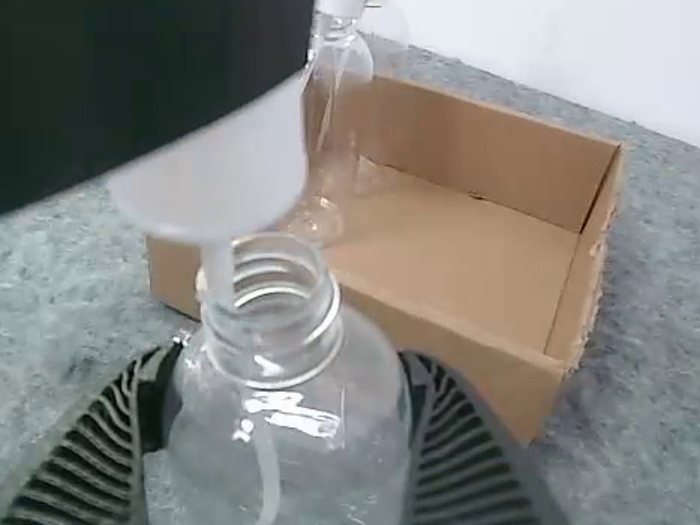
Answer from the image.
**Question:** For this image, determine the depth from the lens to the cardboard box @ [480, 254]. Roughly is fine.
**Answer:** 324 mm

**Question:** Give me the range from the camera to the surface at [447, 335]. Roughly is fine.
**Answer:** 213 mm

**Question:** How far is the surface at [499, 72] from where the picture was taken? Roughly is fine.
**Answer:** 478 mm

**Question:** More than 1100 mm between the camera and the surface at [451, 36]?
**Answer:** no

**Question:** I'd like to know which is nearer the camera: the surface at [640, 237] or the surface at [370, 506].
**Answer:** the surface at [370, 506]

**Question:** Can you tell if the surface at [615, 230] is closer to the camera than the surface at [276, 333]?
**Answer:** no

